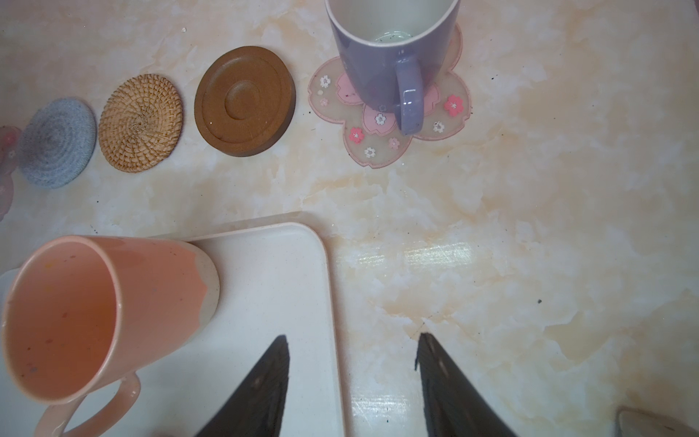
Wrist camera up/down from the gripper's centerline toward the pink flower coaster at (x=454, y=103): up
L/R of the pink flower coaster at (x=454, y=103) w.r.t. gripper: right
the pink flower coaster at (x=454, y=103) forward separation from the jaw tips along the approach axis (centimeters): 17.8
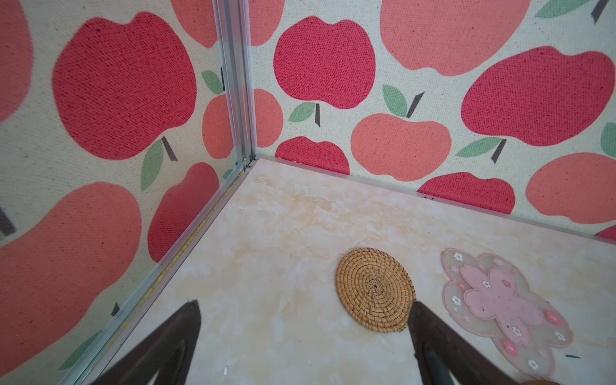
L/R of the rattan coaster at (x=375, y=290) w.r.t. gripper: right
the rattan coaster forward separation from the jaw tips along the approach axis (centimeters): 13.9
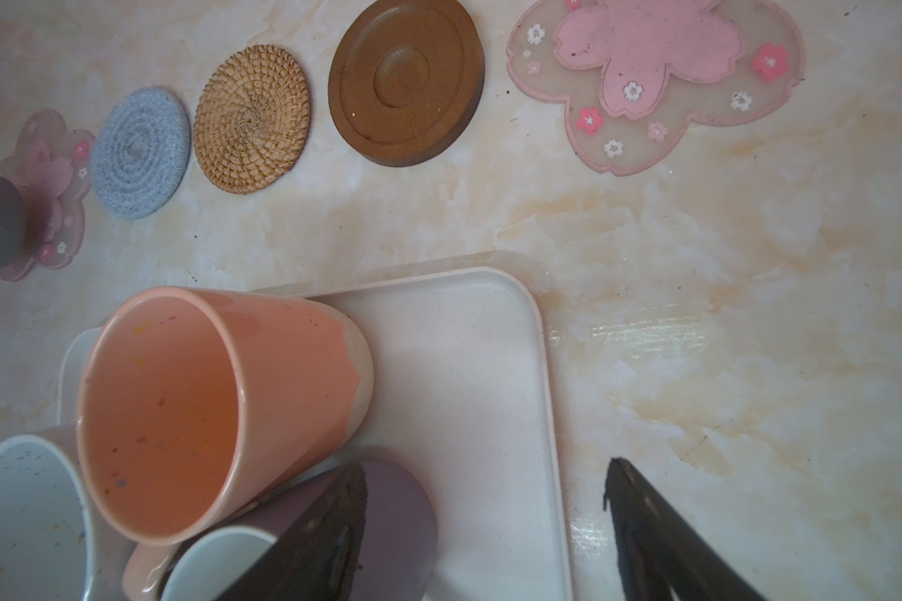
L/R of the lavender mug at (x=401, y=516) w.r.t. gripper: left
the lavender mug at (x=401, y=516) forward separation from the jaw tips along the approach axis (centimeters): 3.8
